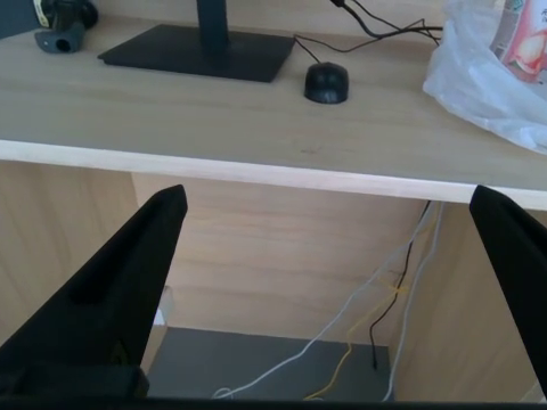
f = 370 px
Between the spot at (305, 387) and the spot at (531, 152), the lens is nearest to the spot at (531, 152).
The segment joining the spot at (305, 387) and the spot at (531, 152) has a length of 951 mm.
Along the camera's viewing axis, the spot at (482, 345) is 588 mm out.
The z-distance from the camera to the spot at (504, 181) is 281 mm.
In this image, the depth of the spot at (468, 57) is roughly 360 mm.
The spot at (521, 16) has a depth from the camera of 378 mm.
The range from the camera to the spot at (2, 117) is 346 mm.
